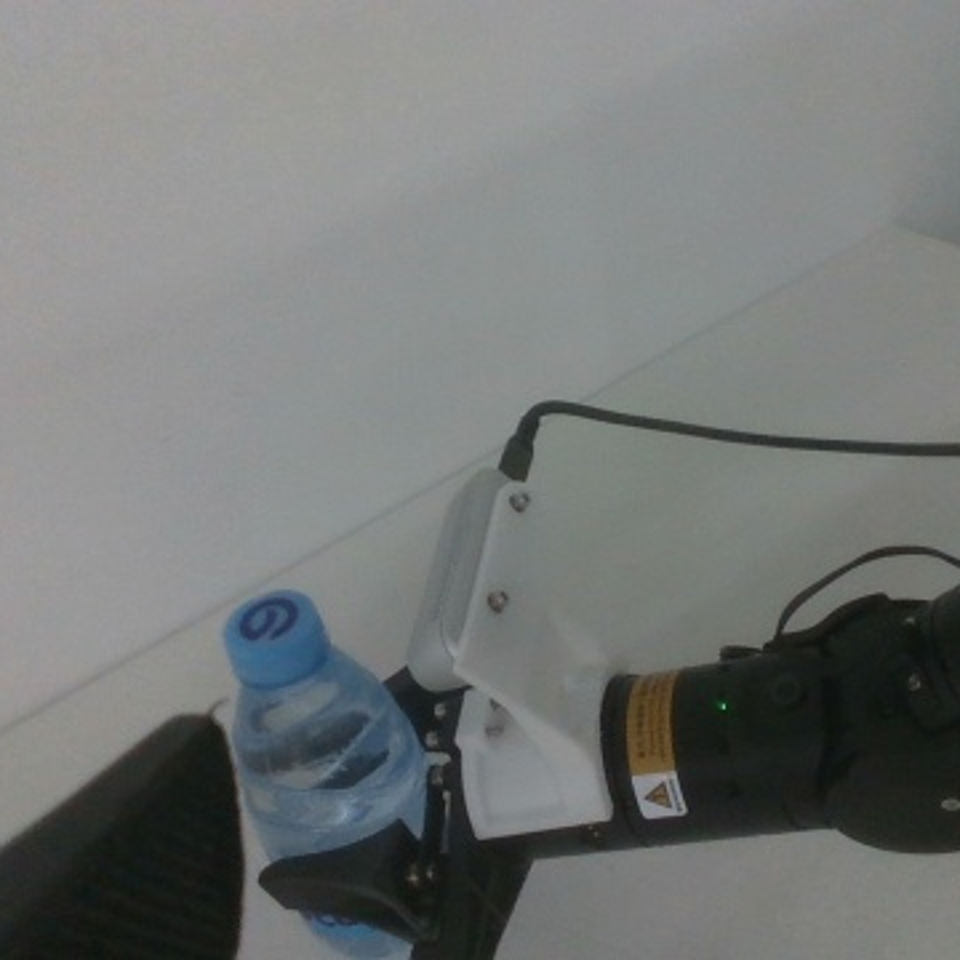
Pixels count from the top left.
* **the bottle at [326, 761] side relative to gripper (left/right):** left
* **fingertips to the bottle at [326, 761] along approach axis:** 23.0 cm
